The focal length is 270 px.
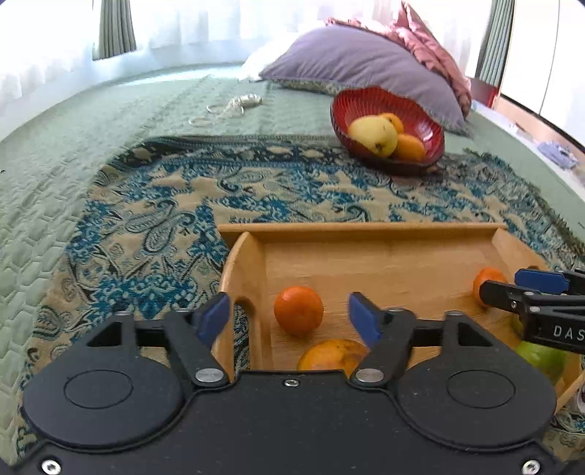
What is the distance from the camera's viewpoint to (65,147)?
45.0 centimetres

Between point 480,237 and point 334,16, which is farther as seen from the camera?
point 334,16

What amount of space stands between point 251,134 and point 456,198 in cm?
36.2

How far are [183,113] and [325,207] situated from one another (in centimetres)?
47.8

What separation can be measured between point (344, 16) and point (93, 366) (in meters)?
1.57

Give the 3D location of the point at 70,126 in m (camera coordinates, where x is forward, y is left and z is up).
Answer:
(0.567, 0.659, 0.311)

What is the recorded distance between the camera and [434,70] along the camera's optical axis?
702 millimetres

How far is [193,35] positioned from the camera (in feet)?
3.65

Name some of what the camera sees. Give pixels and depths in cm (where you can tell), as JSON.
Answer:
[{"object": "larger orange fruit", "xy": [331, 354], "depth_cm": 14.0}, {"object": "green fruit", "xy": [541, 356]}]

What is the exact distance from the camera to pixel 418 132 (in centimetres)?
45.5

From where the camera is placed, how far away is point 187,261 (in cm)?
23.8

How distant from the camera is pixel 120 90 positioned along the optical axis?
0.88 meters

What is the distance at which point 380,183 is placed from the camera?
380 millimetres

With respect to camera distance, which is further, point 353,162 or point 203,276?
point 353,162

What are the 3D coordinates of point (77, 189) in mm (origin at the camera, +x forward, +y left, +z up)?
(329, 337, 65)

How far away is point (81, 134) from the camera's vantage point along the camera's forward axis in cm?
50.8

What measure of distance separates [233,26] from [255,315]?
4.839ft
